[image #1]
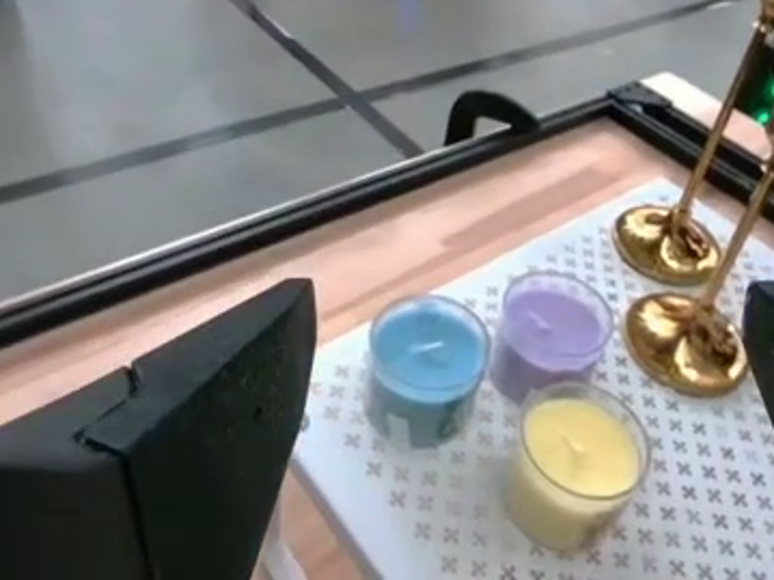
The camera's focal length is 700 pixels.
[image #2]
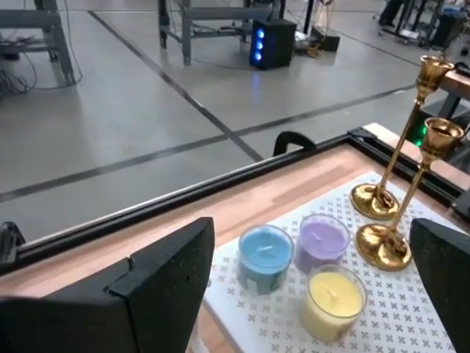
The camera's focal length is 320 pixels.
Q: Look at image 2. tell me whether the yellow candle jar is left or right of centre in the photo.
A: right
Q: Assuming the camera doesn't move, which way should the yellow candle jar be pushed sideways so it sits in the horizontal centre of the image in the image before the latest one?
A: left
